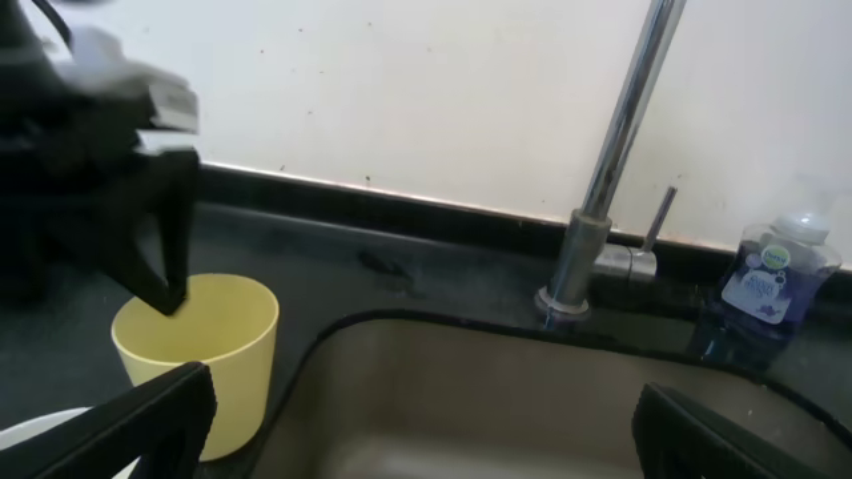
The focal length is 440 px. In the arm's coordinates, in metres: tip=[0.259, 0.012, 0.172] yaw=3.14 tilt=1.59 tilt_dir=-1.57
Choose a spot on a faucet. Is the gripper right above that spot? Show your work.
Faucet: at (613, 173)
Going straight down, the gripper lands: below the picture
Error right in the picture ≈ 0.161 m
Error up in the picture ≈ 0.289 m
Picture right, in the arm's axes = (cos(yaw), sin(yaw)) = (cos(3.14), sin(3.14)) = (-1.000, 0.002)
Picture up, in the arm's axes = (-sin(yaw), cos(yaw)) = (-0.002, -1.000)
Move = error right × picture right + error up × picture up = 0.161 × (-1.000, 0.002) + 0.289 × (-0.002, -1.000) = (-0.162, -0.289) m
New position = tip + move = (0.259, 0.012) + (-0.162, -0.289) = (0.097, -0.277) m
Length of the move = √((-0.162)² + (-0.289)²) = 0.331 m
Lined up (within 0.02 m)? 0.331 ≥ 0.02, so no
